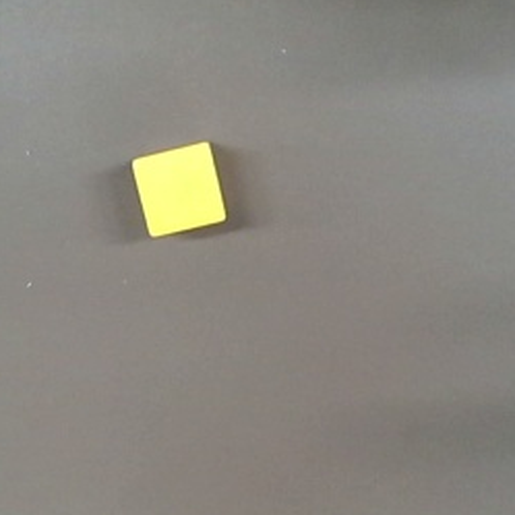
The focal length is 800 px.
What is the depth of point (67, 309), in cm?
56.9
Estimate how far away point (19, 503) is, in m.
0.610
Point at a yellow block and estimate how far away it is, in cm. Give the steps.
Position in the image: (183, 187)
Edge pixels: (170, 149), (189, 230)
Size in the image = sqrt((189 - 170)^2 + (230 - 149)^2) = 83 px
Physical size: about 5.1 cm
Distance from the camera = focal length * physical size / size in the image = 800 * 5.1 / 83 = 49.2 cm
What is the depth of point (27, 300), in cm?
56.8
